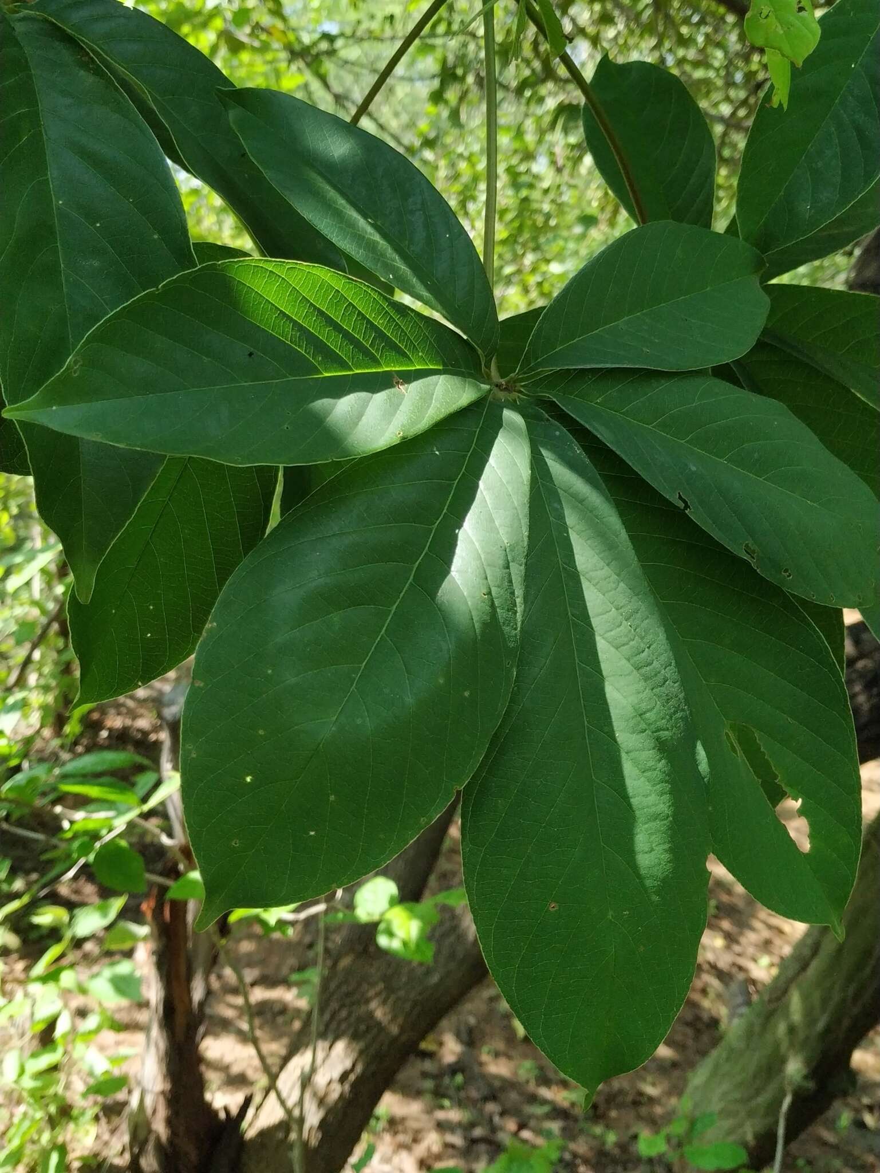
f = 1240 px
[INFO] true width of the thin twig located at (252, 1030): 4 mm
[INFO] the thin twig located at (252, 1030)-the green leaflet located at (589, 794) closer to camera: The green leaflet
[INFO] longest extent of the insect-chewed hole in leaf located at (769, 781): 39 mm
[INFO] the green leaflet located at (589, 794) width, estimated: 51 mm
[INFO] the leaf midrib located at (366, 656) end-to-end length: 128 mm
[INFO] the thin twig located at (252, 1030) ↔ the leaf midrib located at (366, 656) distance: 407 mm
